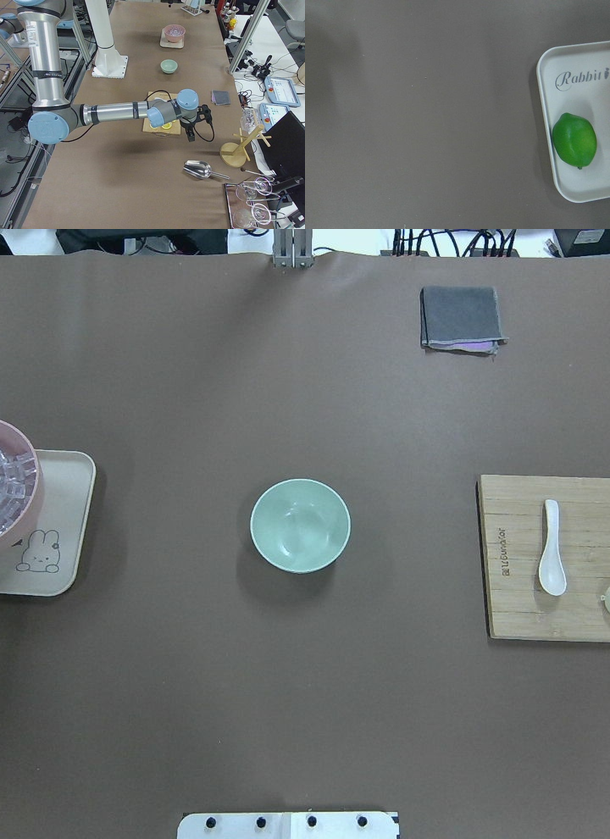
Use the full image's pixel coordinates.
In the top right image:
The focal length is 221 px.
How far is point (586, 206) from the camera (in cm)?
32.5
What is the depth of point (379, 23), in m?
0.313
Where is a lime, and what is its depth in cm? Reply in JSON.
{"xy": [574, 140], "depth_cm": 28.2}
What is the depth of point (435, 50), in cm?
31.8
